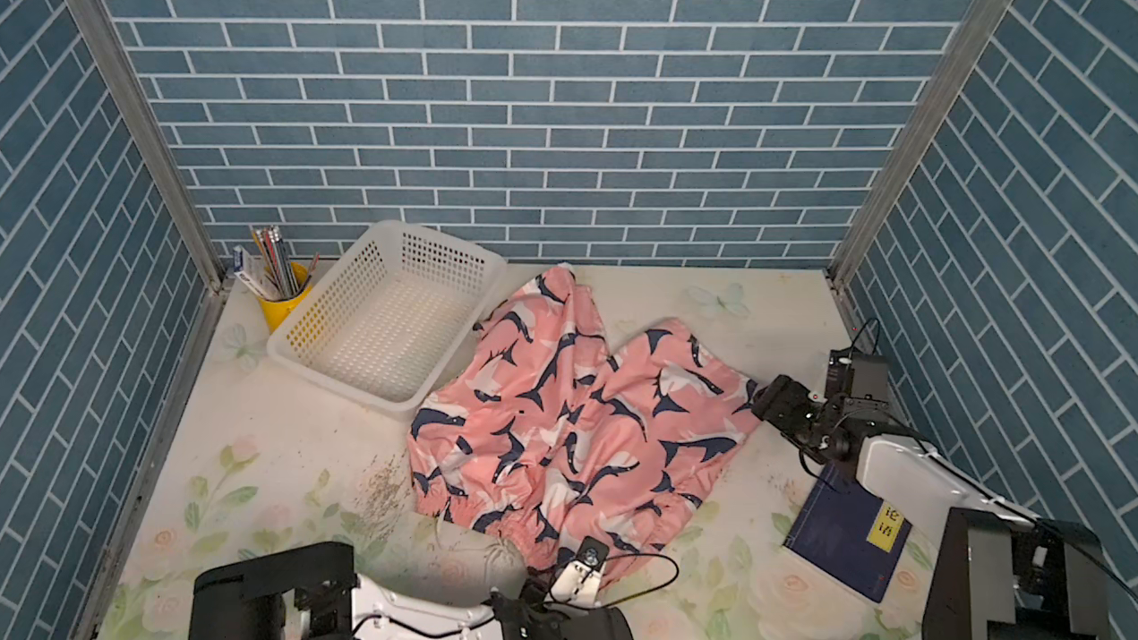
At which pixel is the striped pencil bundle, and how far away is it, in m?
(285, 279), 1.069 m
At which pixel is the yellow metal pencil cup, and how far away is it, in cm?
(274, 311), 106.4 cm
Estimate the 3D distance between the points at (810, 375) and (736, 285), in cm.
22.2
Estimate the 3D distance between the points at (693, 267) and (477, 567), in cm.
70.1
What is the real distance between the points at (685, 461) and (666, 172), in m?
0.474
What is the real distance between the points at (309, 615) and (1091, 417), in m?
0.857
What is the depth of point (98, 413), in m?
0.916
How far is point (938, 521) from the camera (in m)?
0.529
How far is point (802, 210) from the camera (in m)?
1.175
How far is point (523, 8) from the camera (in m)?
0.892
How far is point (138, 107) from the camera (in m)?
0.976
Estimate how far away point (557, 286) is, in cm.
110.7
